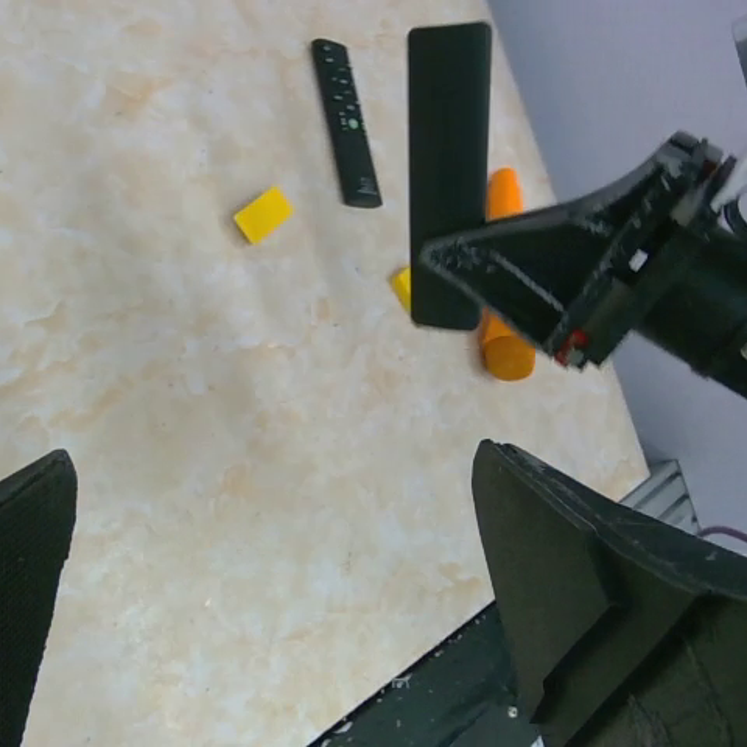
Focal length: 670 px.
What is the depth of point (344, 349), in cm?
53.2
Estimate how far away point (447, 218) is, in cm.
34.0
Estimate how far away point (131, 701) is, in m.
0.372
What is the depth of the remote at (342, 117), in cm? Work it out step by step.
True span ~ 15.6 cm
Edge pixels: (325, 39), (363, 207)
Span in the image = sqrt((363 - 325)**2 + (207 - 39)**2) = 172 px
Depth = focal length * true span / span in the image = 670 * 15.6 / 172 = 60.8 cm
